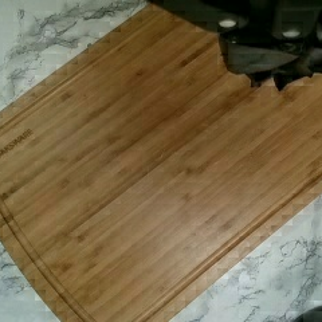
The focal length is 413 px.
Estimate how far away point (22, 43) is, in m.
0.497
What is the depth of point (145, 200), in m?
0.447
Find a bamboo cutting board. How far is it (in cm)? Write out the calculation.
Pixel: (161, 174)
Edge pixels: (91, 44), (247, 252)
Apparent size = √((247 − 91)² + (252 − 44)²) = 260 px
Real size ≈ 29.3 cm
Depth = focal length × real size ÷ apparent size = 413 × 29.3 ÷ 260 = 46.5 cm
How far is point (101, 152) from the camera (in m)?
0.457
